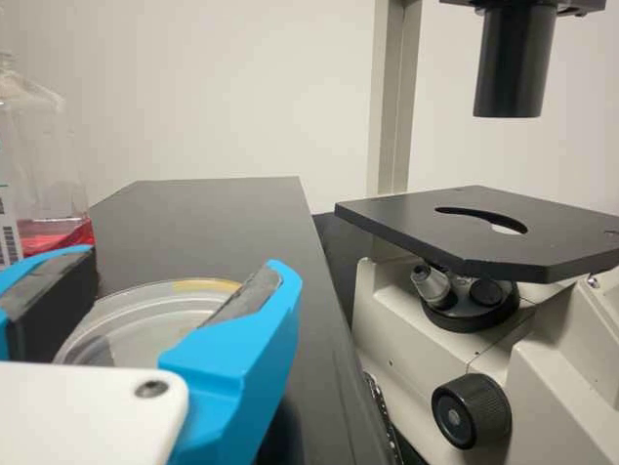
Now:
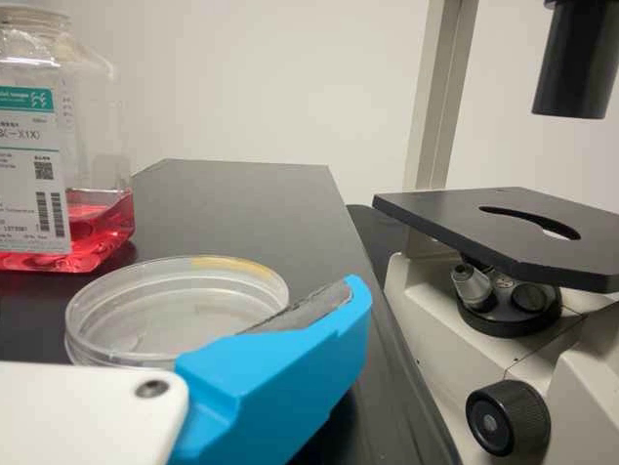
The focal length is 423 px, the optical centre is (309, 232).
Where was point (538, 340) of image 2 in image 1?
[497, 332]
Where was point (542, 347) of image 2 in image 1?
[501, 339]
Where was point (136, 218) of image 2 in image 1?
[97, 246]
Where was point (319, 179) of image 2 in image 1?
[288, 190]
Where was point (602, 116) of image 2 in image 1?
[538, 114]
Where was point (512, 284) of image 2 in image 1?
[470, 281]
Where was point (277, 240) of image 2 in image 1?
[240, 255]
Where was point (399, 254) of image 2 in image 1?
[366, 259]
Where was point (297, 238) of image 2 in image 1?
[260, 252]
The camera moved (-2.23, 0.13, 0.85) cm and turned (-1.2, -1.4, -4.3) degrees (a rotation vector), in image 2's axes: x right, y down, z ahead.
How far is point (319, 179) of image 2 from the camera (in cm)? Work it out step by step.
In image 1: (288, 190)
Lens distortion: small
Corrected for the turn = (288, 190) rotated by (1.2, 1.4, 4.3) degrees = (302, 180)
Shift in x = 302 - 319 = -17 px
Pixels from centre = 302 - 309 = -7 px
Depth = (focal length * move right - pixels from centre * move ahead) / shift = (423 * (-2.23) - (-7) * 0.85) / (-17) = (-943.29 - (-5.95)) / (-17) = -937.34 / (-17) = 55.1 cm
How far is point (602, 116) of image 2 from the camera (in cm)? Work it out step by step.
In image 1: (538, 114)
Lens distortion: small
Corrected for the turn = (538, 114) rotated by (1.2, 1.4, 4.3) degrees = (562, 121)
Shift in x = 562 - 602 = -40 px
Pixels from centre = 562 - 309 = 253 px
Depth = (focal length * move right - pixels from centre * move ahead) / shift = (423 * (-2.23) - 253 * 0.85) / (-40) = (-943.29 - 215.05) / (-40) = -1158.34 / (-40) = 29.0 cm
